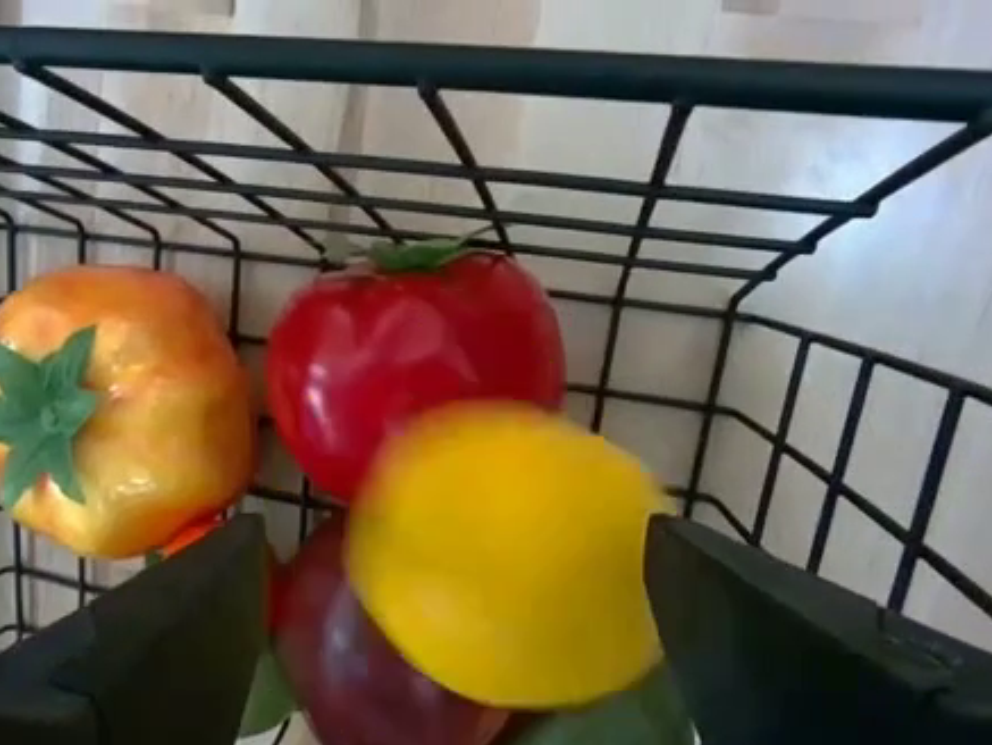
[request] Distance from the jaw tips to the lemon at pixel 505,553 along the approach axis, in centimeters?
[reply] I'd say 1.4 centimeters.
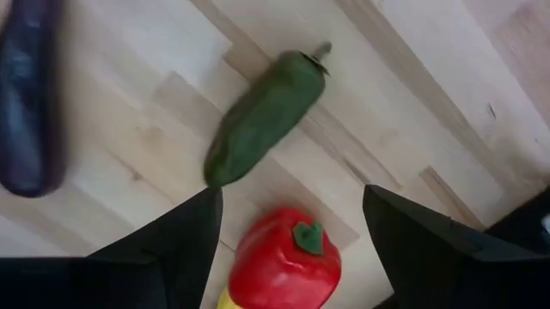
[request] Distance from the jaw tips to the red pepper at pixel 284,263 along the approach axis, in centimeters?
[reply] I'd say 5.4 centimeters.
